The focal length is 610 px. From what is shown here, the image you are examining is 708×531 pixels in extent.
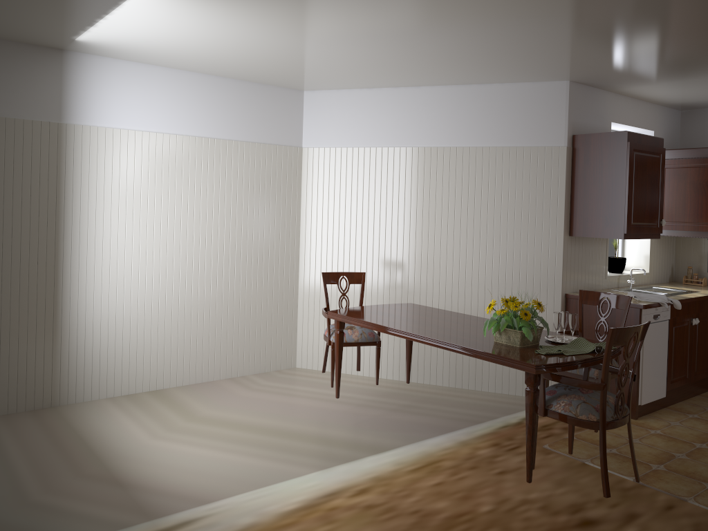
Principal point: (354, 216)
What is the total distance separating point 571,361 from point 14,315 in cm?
347

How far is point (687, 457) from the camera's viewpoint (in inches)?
143

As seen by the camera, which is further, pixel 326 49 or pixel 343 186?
pixel 343 186

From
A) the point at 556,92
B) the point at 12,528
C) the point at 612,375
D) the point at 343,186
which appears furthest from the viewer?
the point at 343,186

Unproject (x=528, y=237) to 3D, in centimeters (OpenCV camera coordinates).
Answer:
(136, 16, 476)

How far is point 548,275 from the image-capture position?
4.71 meters

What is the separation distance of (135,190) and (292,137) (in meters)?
1.46

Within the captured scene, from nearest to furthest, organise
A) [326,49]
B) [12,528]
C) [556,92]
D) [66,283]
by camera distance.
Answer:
1. [12,528]
2. [326,49]
3. [66,283]
4. [556,92]

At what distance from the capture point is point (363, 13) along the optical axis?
3.21m

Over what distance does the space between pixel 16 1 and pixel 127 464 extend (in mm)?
2526

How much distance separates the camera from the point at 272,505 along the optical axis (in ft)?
9.56

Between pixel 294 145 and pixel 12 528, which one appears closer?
pixel 12 528

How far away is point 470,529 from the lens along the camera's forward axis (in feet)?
9.00

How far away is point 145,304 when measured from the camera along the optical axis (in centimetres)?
458

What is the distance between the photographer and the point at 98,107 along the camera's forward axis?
4335 mm

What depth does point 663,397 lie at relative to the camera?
14.9ft

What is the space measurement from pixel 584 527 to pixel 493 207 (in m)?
2.54

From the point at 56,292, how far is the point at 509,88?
3.66 metres

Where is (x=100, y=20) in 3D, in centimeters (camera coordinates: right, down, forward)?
(-144, -112, 348)

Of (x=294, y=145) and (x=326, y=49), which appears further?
(x=294, y=145)

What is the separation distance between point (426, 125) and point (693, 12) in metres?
2.29

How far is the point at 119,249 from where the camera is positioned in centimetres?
445

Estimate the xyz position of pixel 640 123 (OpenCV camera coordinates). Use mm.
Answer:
(2514, -817, 5361)
